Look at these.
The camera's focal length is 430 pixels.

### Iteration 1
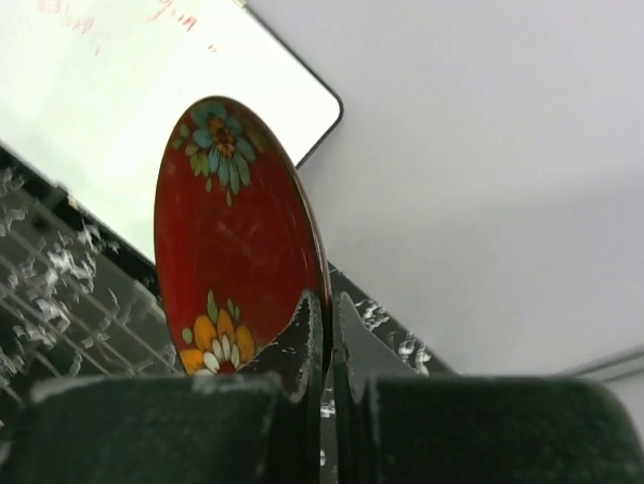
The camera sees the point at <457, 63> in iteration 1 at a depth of forty-six centimetres.
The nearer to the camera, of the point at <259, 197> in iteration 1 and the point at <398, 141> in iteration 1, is the point at <259, 197> in iteration 1.

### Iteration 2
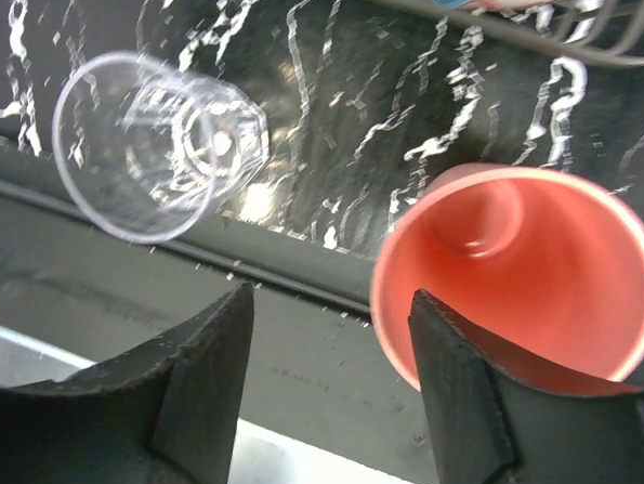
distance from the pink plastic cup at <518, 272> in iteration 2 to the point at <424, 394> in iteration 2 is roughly twelve centimetres
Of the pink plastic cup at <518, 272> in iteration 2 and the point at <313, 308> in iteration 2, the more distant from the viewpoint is the point at <313, 308> in iteration 2.

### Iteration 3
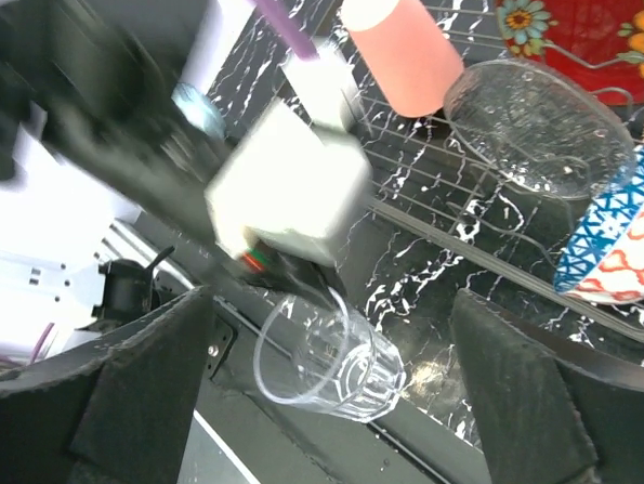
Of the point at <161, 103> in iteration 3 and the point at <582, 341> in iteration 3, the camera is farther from the point at <582, 341> in iteration 3.
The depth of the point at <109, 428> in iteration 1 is three centimetres.
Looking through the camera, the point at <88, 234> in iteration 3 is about seventy-seven centimetres away.
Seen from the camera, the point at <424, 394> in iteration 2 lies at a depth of twelve centimetres.
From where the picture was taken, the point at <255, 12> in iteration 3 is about seventy-four centimetres away.
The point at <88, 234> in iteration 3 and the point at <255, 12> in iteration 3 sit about forty-nine centimetres from each other.
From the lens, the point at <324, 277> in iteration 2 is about twenty-nine centimetres away.
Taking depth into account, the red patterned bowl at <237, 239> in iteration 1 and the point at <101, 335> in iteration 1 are thirty centimetres apart.
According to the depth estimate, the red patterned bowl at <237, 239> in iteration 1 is nineteen centimetres from the camera.
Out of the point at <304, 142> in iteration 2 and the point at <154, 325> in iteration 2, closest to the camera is the point at <304, 142> in iteration 2.
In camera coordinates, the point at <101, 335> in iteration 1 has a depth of forty-two centimetres.
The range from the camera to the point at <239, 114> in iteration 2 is twenty-six centimetres.
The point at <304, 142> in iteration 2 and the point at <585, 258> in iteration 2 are seventeen centimetres apart.
